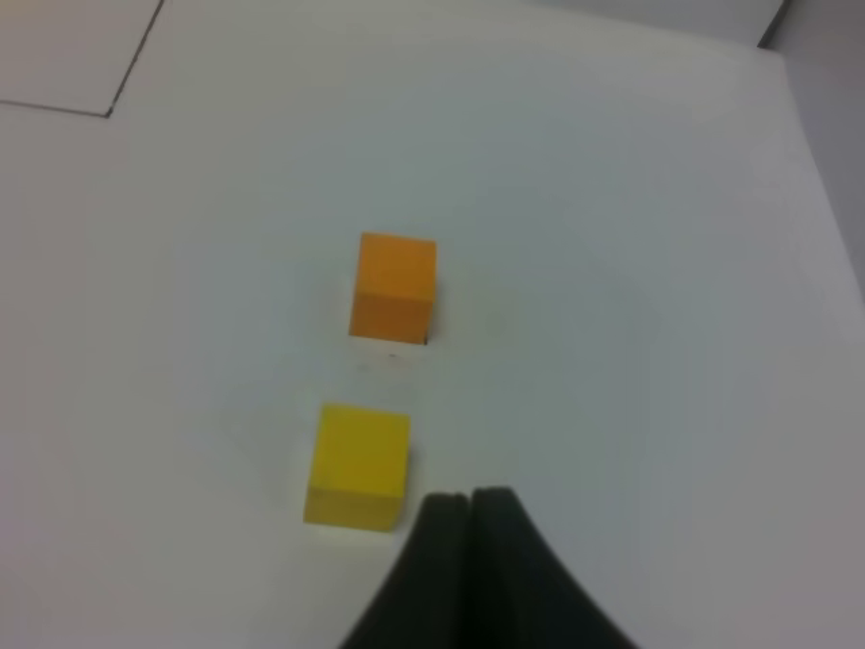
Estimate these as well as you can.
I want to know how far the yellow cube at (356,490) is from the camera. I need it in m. Approximately 0.352 m.
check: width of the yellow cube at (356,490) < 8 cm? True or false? True.
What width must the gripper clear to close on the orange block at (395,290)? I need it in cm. Approximately 4.1 cm.
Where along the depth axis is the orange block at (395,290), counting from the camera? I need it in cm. Approximately 41.6 cm.
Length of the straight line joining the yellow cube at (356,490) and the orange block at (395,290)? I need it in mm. Approximately 110 mm.
